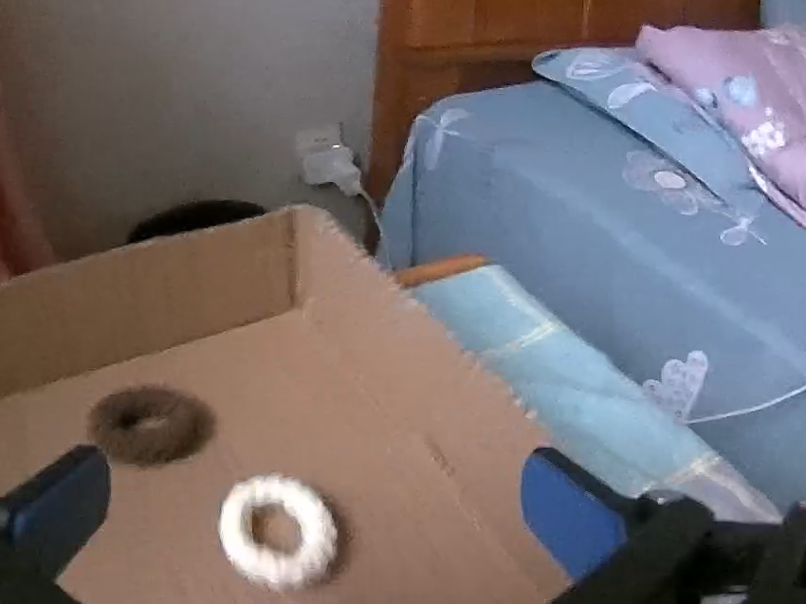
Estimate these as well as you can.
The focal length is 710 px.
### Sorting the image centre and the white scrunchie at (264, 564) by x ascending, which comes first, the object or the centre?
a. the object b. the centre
a.

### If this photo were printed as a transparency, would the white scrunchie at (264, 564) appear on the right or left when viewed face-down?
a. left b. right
b.

